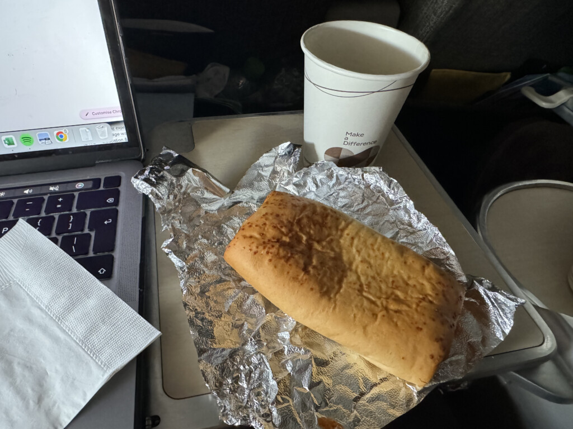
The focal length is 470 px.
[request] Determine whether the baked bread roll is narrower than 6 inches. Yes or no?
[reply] yes
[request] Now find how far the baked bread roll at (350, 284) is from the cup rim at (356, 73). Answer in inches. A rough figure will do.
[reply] Looks like 5 inches.
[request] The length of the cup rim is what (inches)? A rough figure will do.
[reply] Roughly 3 inches.
